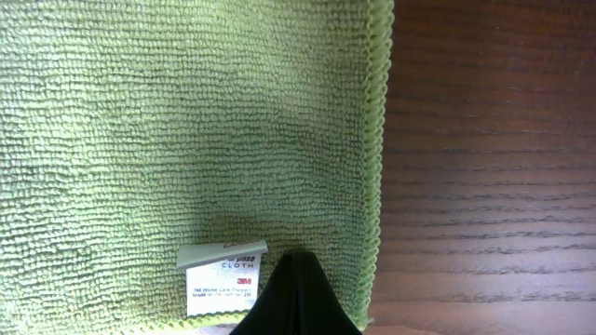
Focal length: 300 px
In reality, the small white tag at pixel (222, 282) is 0.8 inches wide.
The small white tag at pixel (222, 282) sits 3.5 inches from the camera.
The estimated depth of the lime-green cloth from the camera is 3.1 inches.
